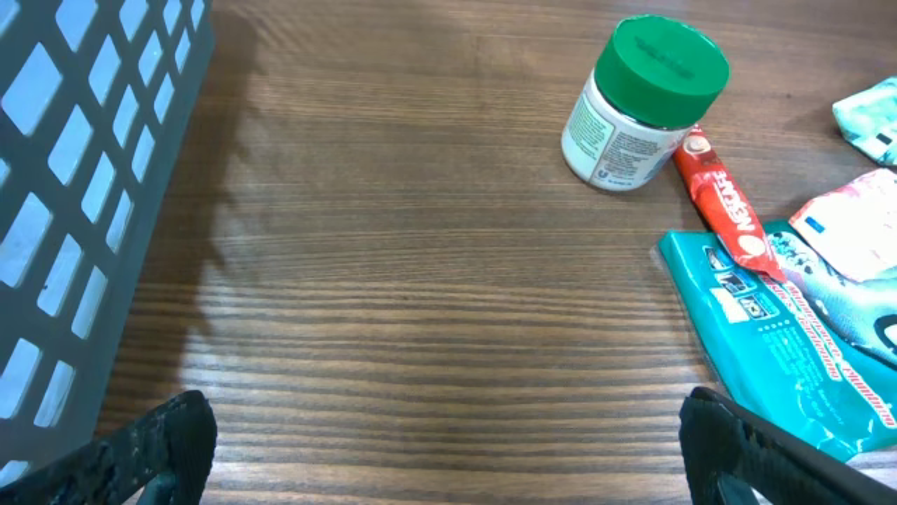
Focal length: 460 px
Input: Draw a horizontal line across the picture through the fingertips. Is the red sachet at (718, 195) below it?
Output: no
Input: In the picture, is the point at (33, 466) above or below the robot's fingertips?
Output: below
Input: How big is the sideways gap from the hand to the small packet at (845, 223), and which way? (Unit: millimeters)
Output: 237 millimeters to the right
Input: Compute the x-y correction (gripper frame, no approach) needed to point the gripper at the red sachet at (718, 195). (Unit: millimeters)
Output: 170 millimeters to the right and 22 millimeters down
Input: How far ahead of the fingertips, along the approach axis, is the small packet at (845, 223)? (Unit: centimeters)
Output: 18.0 centimeters
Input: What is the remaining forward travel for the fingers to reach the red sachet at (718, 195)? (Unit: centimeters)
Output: 20.4 centimeters
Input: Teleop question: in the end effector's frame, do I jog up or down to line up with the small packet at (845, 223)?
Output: down
